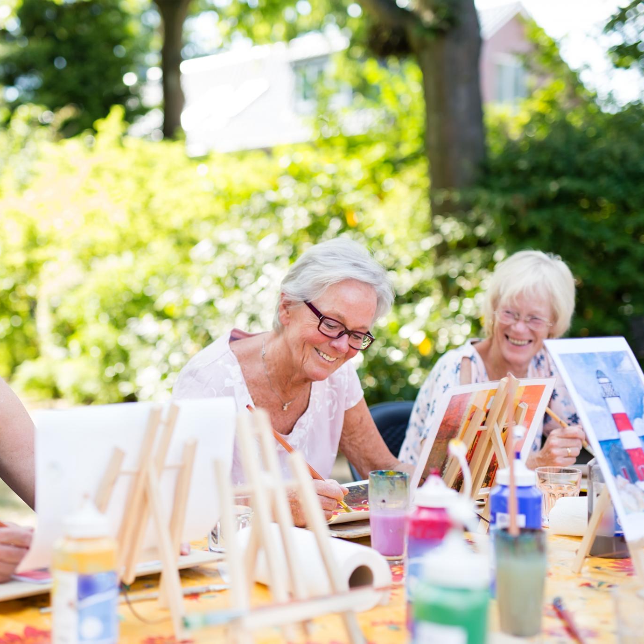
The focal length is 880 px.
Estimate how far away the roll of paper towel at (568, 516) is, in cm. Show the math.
Edge pixels: (568, 496), (568, 535)
Actual size ≈ 9.5 cm
Size in pixels = 535 - 496 = 39 px
Depth = focal length · actual size / size in pixels = 880 · 9.5 / 39 = 214.4 cm
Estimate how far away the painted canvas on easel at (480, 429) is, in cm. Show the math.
Edge pixels: (412, 491), (553, 379)
Actual size ≈ 44.2 cm
Size in pixels = √((553 - 412)² + (491 - 379)²) = 180 px
Depth = focal length · actual size / size in pixels = 880 · 44.2 / 180 = 216.1 cm
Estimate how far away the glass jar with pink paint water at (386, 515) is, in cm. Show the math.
Edge pixels: (388, 470), (388, 560)
Actual size ≈ 19.3 cm
Size in pixels = 560 - 470 = 90 px
Depth = focal length · actual size / size in pixels = 880 · 19.3 / 90 = 188.7 cm
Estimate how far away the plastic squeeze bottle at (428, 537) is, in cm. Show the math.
Edge pixels: (447, 487), (407, 626)
Actual size ≈ 23.5 cm
Size in pixels = √((447 - 407)² + (626 - 487)²) = 145 px
Depth = focal length · actual size / size in pixels = 880 · 23.5 / 145 = 142.6 cm
